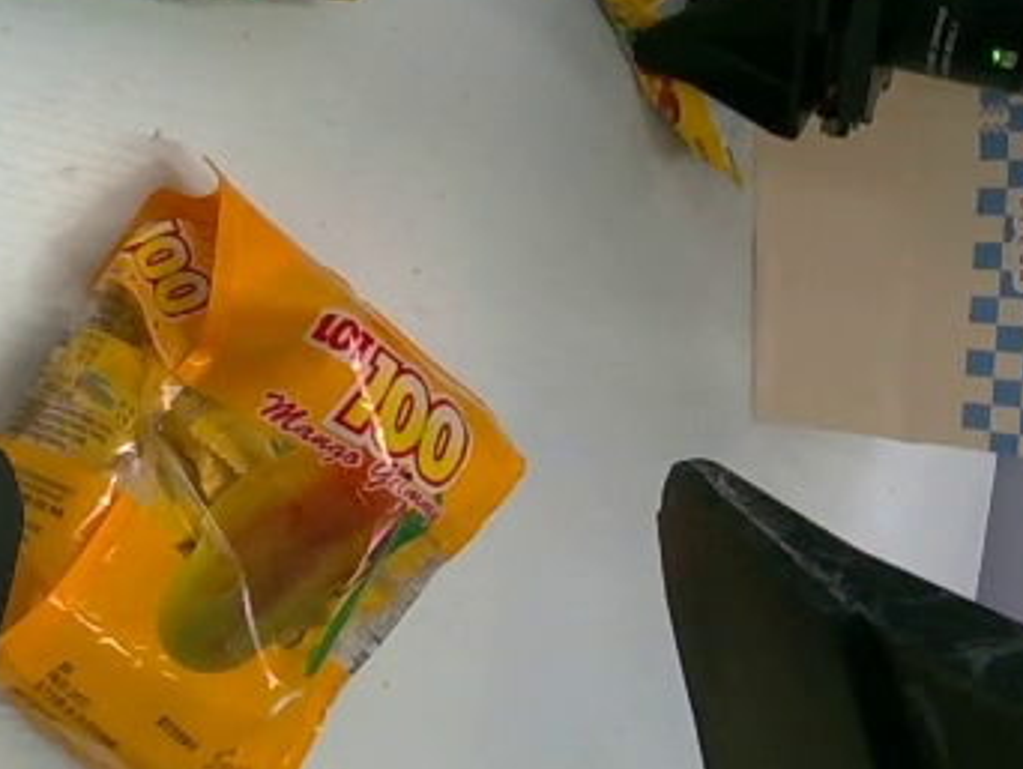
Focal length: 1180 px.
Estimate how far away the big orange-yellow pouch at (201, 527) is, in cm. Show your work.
Real size ≈ 13.9 cm
Opposite edges: (60, 732), (359, 299)
Size in pixels = √((359 − 60)² + (732 − 299)²) = 526 px
Distance = focal length × real size / size in pixels = 1180 × 13.9 / 526 = 31.2 cm
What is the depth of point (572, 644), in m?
0.51
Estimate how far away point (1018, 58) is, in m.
0.38
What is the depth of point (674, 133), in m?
0.53
